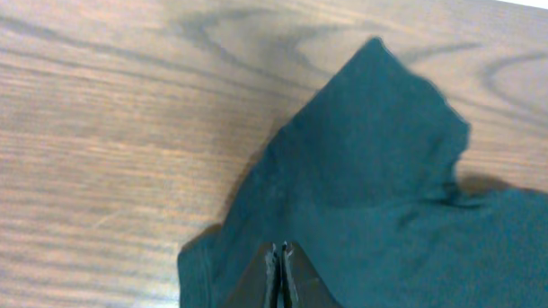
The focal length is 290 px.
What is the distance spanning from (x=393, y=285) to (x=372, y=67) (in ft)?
0.621

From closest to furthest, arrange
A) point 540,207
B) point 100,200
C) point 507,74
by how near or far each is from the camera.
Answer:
point 100,200
point 540,207
point 507,74

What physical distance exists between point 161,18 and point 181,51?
0.121 ft

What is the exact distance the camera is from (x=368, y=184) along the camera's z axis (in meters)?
0.244

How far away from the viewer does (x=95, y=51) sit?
0.243 meters

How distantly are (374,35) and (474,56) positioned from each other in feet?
0.356

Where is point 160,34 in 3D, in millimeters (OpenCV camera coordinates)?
(-98, -103, 253)

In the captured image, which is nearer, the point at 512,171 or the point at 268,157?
the point at 268,157

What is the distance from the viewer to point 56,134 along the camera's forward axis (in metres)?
0.224

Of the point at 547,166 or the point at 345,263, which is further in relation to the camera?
the point at 547,166

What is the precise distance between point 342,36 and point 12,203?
0.979ft

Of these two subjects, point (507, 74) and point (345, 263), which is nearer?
point (345, 263)

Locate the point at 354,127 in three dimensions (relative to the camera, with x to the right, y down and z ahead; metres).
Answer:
(0.070, -0.023, 0.254)

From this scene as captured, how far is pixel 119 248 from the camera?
0.211 m

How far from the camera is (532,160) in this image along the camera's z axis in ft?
0.881

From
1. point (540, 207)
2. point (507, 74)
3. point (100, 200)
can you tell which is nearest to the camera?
point (100, 200)

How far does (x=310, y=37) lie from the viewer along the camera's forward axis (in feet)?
0.886

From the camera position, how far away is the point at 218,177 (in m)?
0.231

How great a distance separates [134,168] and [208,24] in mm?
140

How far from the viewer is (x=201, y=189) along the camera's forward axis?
227 mm

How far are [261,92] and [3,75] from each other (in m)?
0.202

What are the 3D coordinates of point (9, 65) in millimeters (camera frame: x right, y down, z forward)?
(-208, -70, 232)

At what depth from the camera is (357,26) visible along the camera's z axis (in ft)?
0.916
